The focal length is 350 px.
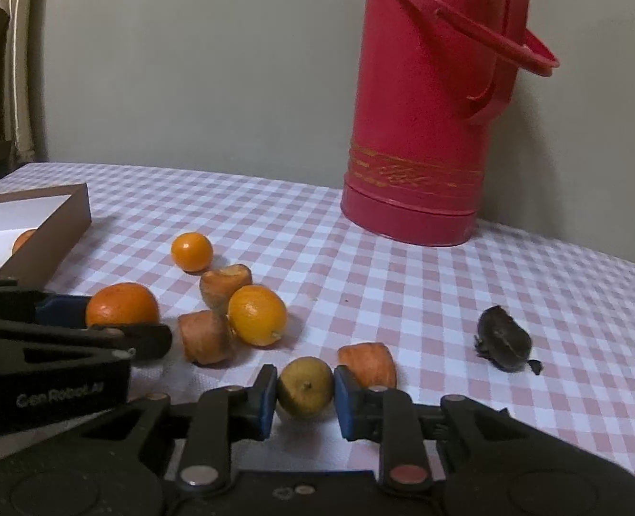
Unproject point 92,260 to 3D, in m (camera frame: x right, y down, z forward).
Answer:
(-0.193, -0.001, 0.262)

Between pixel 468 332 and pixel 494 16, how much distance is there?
277mm

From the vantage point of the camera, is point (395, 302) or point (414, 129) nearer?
point (395, 302)

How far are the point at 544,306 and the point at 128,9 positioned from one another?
2.348 ft

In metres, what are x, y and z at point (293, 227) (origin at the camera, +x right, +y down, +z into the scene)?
(-0.023, -0.029, 0.343)

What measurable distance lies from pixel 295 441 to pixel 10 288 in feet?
0.529

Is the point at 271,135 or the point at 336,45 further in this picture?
the point at 271,135

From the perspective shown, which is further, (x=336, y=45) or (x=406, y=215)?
(x=336, y=45)

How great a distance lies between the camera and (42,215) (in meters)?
0.300

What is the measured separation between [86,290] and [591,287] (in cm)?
48.2

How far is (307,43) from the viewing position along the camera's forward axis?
0.415m

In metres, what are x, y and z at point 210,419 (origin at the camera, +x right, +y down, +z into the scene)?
(-0.025, 0.037, 0.074)

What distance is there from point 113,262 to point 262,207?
0.562 feet

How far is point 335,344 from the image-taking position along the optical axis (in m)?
0.206

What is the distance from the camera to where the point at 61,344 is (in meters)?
0.097

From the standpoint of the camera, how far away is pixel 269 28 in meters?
0.414

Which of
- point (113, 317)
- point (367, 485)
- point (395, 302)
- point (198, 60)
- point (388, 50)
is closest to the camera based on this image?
point (367, 485)

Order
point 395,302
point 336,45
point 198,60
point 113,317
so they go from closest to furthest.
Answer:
point 113,317, point 395,302, point 336,45, point 198,60

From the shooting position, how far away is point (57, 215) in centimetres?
24.4

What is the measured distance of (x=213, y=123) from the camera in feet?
1.634

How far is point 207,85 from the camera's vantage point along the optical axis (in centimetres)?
47.2

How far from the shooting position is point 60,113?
1.821 ft

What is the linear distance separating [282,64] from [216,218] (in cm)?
24.7
